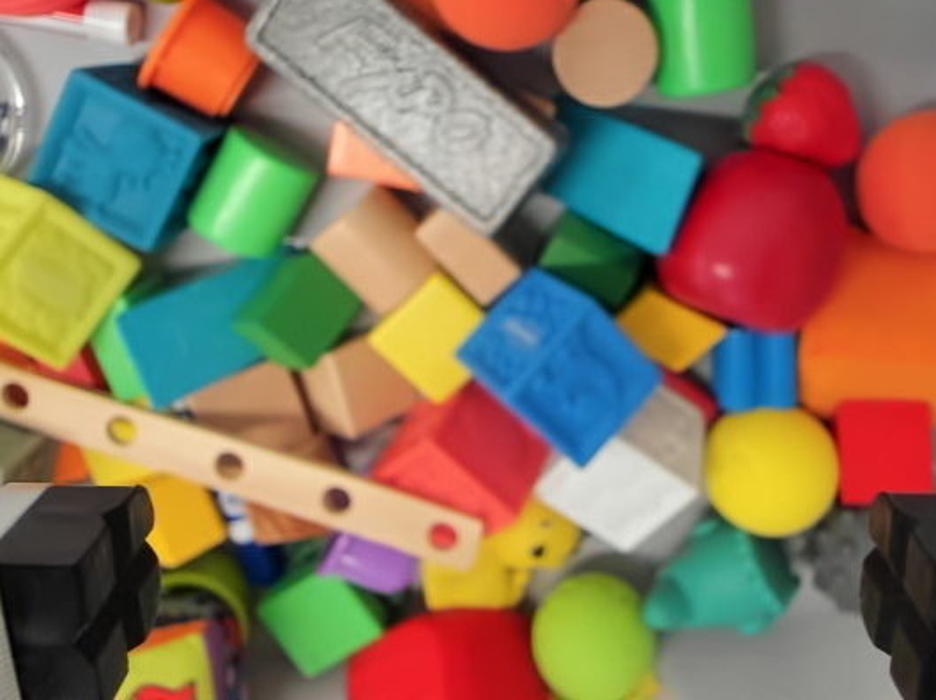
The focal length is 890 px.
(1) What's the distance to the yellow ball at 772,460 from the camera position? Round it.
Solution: 40 cm
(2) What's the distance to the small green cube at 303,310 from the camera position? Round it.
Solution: 39 cm
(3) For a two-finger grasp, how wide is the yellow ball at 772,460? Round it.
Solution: 6 cm
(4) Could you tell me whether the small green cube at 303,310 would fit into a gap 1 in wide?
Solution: no
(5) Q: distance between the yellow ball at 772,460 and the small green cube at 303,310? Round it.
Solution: 22 cm
